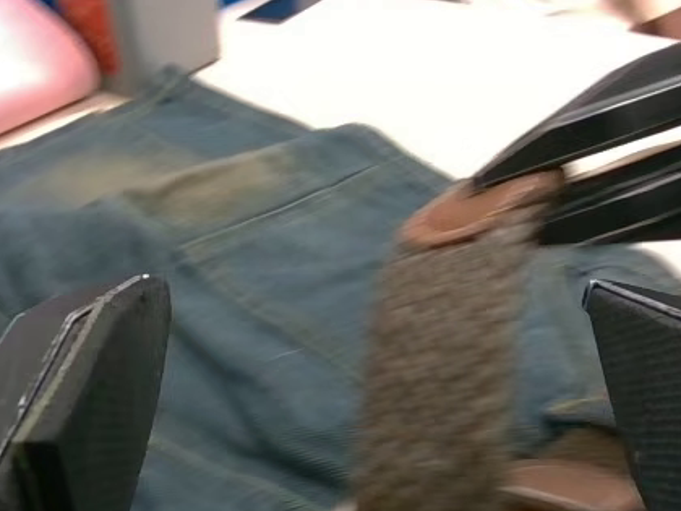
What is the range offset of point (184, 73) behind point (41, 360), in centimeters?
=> About 48.5 centimetres.
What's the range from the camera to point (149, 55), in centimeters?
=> About 53.9 centimetres.
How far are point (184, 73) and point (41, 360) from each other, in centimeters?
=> About 52.2 centimetres.
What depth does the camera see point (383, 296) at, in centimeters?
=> About 13.4 centimetres.
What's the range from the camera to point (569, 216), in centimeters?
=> About 14.4 centimetres.
